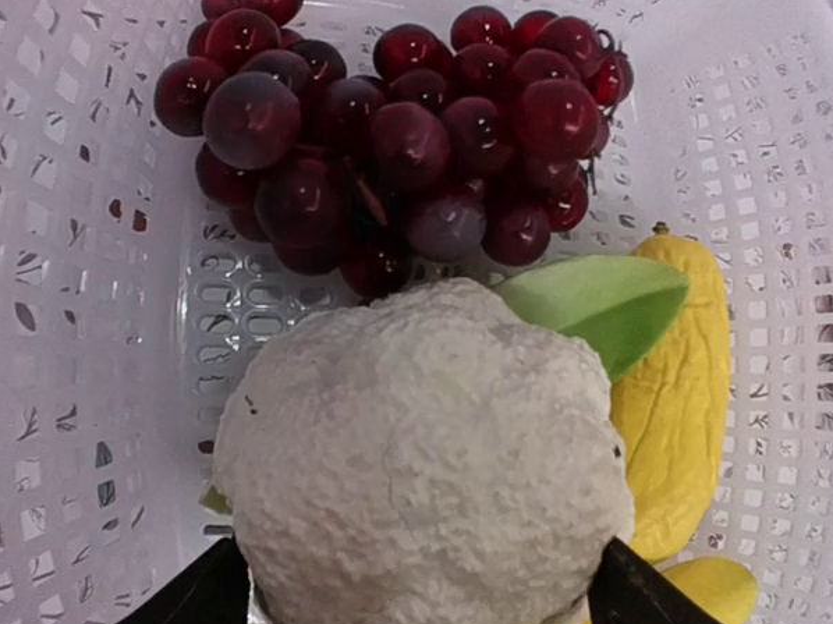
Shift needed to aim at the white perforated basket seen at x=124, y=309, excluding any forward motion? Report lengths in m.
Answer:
0.095 m left, 0.034 m up
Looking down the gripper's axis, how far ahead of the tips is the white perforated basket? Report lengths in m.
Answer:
0.060 m
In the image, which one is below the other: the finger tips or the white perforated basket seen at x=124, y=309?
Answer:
the finger tips
